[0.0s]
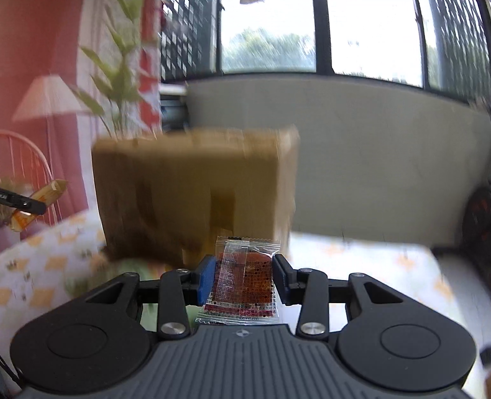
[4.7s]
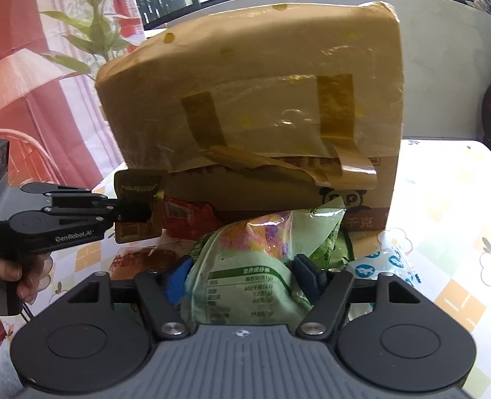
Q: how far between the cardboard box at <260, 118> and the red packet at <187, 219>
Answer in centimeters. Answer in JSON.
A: {"answer_cm": 15.3}
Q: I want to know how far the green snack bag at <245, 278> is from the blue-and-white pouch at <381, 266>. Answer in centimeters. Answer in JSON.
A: {"answer_cm": 12.9}
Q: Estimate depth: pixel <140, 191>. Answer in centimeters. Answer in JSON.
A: {"answer_cm": 22.9}
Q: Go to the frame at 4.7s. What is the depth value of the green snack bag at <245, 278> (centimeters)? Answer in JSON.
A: {"answer_cm": 11.1}
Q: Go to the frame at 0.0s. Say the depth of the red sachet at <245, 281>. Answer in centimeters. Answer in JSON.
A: {"answer_cm": 12.4}
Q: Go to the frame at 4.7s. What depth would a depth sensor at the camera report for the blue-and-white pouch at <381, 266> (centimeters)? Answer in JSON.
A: {"answer_cm": 16.9}
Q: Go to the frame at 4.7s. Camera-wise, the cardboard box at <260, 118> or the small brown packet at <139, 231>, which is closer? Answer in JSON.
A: {"answer": "cardboard box"}
